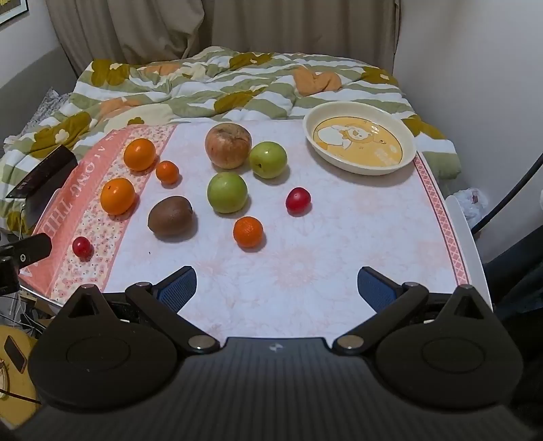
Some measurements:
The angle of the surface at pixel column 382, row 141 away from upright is 88 deg.
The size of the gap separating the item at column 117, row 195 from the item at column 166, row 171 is 4 cm.
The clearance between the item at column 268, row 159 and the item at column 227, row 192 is 4 cm.
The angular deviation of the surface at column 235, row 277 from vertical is 90 deg.
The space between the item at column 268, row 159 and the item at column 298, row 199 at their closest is 4 cm.
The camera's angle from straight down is 35 deg.
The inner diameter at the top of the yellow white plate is 19 cm.
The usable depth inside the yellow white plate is 3 cm.
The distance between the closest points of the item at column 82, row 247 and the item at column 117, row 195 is 5 cm.
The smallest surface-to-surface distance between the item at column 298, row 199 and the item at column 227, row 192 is 5 cm.
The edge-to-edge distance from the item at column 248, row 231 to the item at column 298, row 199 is 5 cm.
